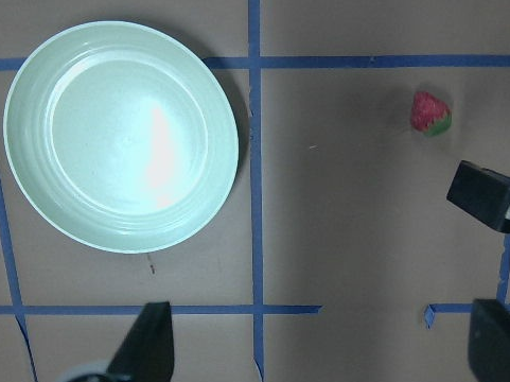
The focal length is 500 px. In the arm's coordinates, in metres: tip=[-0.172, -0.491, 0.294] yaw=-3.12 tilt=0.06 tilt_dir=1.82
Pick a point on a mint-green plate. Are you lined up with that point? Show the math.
Mint-green plate: pixel (121, 136)
Where the gripper would land: (299, 148)
Offset right in the picture ≈ -0.156 m
Offset up in the picture ≈ 0.014 m
Picture right, in the arm's axes = (cos(yaw), sin(yaw)) = (cos(-3.12), sin(-3.12)) = (-1.000, -0.022)
Picture up, in the arm's axes = (-sin(yaw), cos(yaw)) = (0.022, -1.000)
Move = offset right * picture right + offset up * picture up = -0.156 * (-1.000, -0.022) + 0.014 * (0.022, -1.000) = (0.156, -0.011) m
Goal = tip + move = (-0.172, -0.491) + (0.156, -0.011) = (-0.016, -0.502) m
Length of the move = sqrt(0.156^2 + (-0.011)^2) = 0.156 m
Lined up (within 0.02 m)? 0.156 >= 0.02, so no
